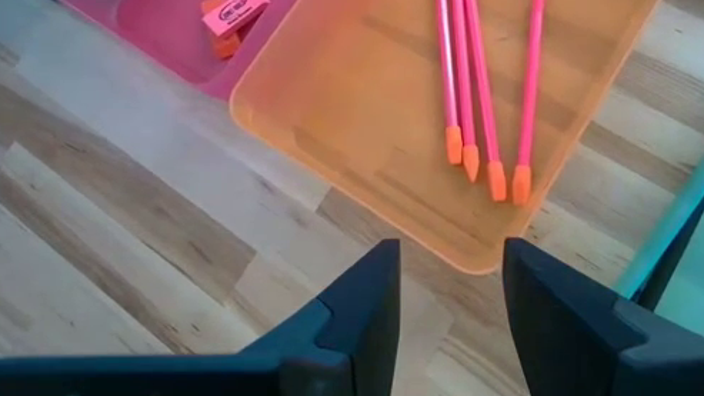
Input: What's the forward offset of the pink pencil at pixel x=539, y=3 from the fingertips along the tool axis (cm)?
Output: Around 25.1 cm.
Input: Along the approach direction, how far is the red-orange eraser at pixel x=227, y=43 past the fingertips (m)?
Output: Around 0.271 m.
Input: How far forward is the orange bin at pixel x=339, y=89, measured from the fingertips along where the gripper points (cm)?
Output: Around 24.6 cm.
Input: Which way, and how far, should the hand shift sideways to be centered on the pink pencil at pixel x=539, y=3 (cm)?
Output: 7.8 cm to the right.
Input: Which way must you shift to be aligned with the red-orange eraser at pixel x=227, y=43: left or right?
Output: Left.
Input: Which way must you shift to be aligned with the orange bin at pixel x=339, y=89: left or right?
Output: Left.
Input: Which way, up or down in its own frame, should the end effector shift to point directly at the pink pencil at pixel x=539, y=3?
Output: Up.
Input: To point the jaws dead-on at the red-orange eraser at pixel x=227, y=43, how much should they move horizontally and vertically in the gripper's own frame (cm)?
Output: 15.3 cm to the left; 2.9 cm up.
